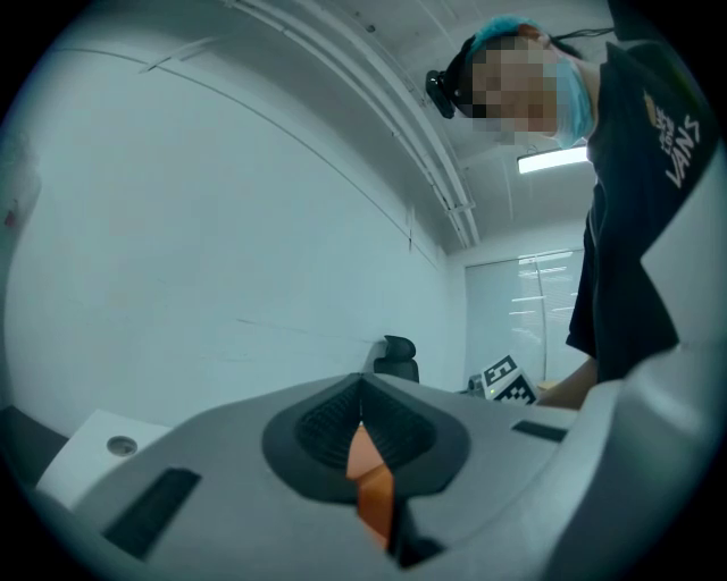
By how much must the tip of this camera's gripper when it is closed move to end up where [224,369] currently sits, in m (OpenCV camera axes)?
(-0.526, 0.245, 0.399)

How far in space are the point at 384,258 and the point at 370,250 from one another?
0.169 meters

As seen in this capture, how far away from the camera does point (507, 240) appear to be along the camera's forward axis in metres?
2.111

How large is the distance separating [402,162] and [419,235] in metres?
1.111

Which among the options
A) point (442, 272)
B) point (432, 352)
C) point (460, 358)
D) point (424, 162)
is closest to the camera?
point (424, 162)

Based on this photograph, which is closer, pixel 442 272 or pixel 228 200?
pixel 228 200

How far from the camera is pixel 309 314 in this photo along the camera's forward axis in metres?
0.820

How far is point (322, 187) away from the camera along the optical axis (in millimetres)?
958

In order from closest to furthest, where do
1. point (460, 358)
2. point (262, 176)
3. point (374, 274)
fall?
point (262, 176) → point (374, 274) → point (460, 358)

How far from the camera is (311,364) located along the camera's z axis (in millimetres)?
790

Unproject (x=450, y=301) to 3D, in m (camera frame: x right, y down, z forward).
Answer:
(1.358, 0.167, 2.465)

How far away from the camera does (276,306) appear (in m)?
0.705

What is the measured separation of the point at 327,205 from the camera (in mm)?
978

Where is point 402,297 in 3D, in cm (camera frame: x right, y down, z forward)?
(35.8, 6.6, 148.6)

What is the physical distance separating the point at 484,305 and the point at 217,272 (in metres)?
2.810

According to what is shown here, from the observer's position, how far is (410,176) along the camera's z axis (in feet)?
7.013

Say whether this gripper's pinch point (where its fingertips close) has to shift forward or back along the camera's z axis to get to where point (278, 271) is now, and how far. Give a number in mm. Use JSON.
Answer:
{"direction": "forward", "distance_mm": 618}

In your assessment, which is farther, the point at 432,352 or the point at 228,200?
the point at 432,352

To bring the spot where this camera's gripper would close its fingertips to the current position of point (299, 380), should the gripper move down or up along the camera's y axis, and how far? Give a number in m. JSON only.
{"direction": "down", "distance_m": 0.373}

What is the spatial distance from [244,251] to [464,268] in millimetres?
2804

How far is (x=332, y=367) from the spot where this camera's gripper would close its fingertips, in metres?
0.863

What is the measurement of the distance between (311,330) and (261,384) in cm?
33.3

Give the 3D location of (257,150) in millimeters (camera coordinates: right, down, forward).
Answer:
(-538, -723, 652)

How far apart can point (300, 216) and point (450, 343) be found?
245.0 centimetres

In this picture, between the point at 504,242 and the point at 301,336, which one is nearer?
the point at 301,336

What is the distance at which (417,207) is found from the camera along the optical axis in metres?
2.092

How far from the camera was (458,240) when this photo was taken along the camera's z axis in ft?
8.731
